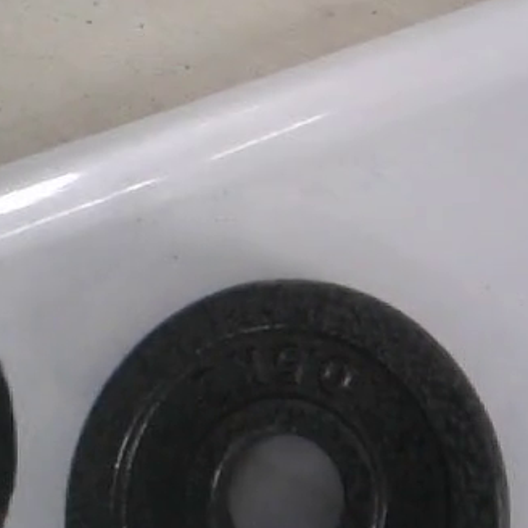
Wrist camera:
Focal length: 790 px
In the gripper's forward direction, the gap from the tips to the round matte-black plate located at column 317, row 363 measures 4.1 centimeters.
